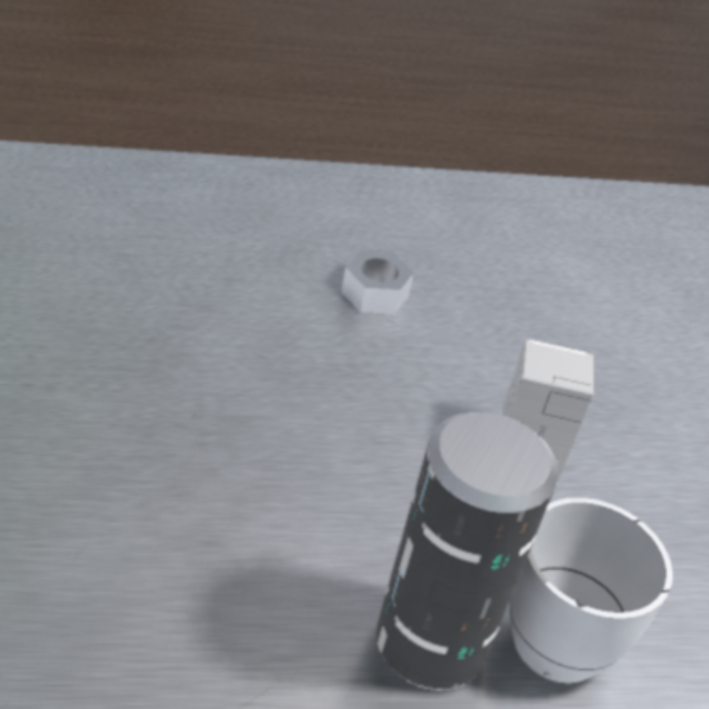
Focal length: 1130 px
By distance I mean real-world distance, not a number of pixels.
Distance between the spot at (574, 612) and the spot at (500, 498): 3.3 inches
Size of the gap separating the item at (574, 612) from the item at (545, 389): 2.8 inches
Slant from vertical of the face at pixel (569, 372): 90 deg
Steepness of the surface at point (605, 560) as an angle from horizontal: 83 deg
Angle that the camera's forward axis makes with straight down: 49 deg
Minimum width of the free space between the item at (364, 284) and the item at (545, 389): 4.3 inches
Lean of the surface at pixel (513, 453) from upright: 90 deg
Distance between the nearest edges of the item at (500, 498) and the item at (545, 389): 3.8 inches
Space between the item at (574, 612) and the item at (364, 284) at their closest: 8.5 inches
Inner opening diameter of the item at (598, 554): 2.4 inches
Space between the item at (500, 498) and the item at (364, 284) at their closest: 8.5 inches
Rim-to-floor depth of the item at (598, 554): 2.5 inches
